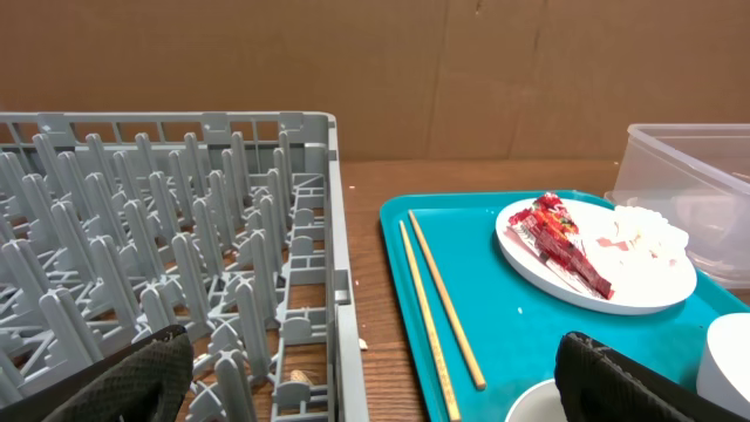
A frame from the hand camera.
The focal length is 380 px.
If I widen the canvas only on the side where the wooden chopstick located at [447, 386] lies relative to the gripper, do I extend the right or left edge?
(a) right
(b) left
a
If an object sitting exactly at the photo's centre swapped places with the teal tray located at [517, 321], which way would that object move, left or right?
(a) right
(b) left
a
